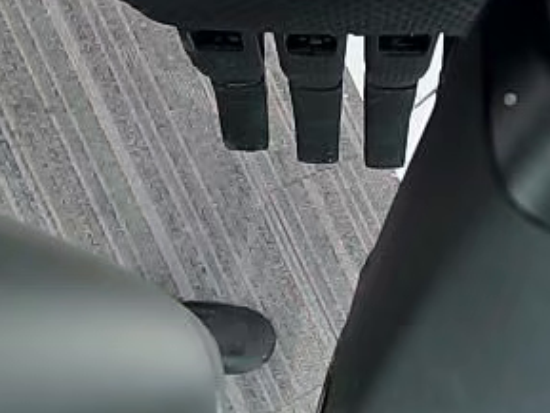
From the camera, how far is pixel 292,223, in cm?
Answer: approx. 64.4 centimetres
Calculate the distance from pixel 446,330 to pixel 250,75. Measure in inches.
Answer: approx. 3.8 inches
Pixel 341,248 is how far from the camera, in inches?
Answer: approx. 25.6 inches
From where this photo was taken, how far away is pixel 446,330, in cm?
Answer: approx. 5.2 centimetres
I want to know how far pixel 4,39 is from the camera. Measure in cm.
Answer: approx. 62.9 centimetres
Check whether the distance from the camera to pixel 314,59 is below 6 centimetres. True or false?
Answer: false
